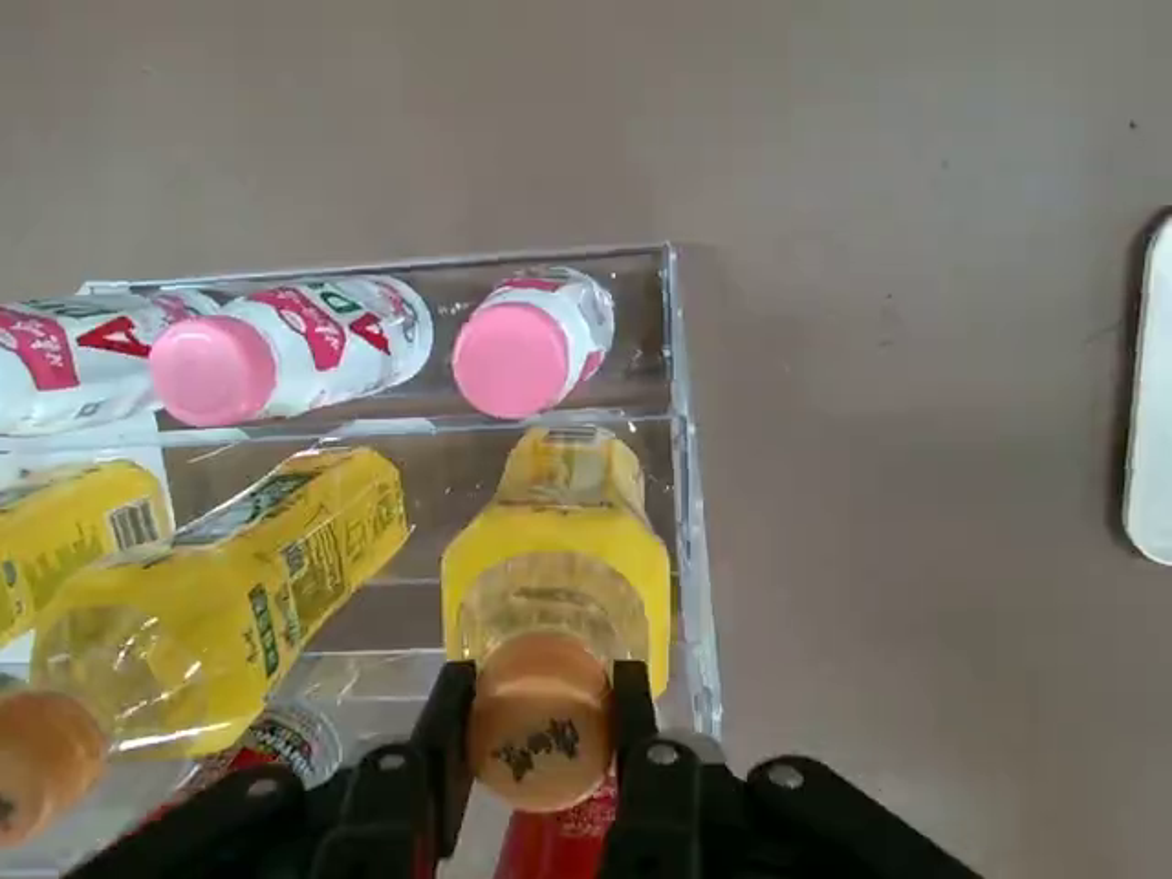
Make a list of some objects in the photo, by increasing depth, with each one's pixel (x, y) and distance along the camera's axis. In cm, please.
1. white plastic object: [539, 336]; 24.8 cm
2. white bottle pink cap: [511, 361]; 25.1 cm
3. white bottle pink cap: [217, 370]; 25.5 cm
4. white plastic object: [284, 350]; 27.7 cm
5. white plastic object: [81, 361]; 32.4 cm

